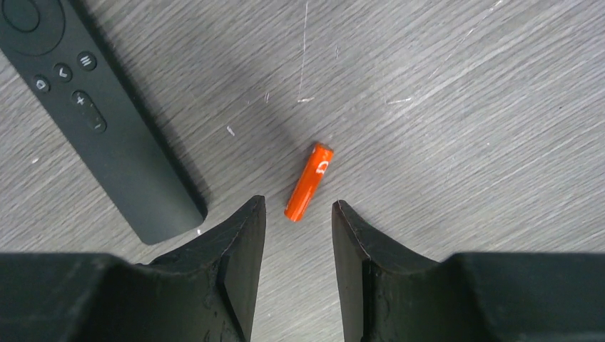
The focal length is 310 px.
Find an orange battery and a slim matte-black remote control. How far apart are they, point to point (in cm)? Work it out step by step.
Orange battery: at (320, 158), depth ~ 15.4 cm
Slim matte-black remote control: at (56, 49), depth ~ 13.1 cm
Difference in the image plane ~ 12.4 cm
Depth difference = 15.4 - 13.1 = 2.3 cm
Distance = sqrt(difference in the image plane**2 + depth difference**2) = sqrt(12.4**2 + 2.3**2) = 12.6 cm
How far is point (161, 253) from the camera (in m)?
0.181
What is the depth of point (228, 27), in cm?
14.1
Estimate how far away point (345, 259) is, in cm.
9.9
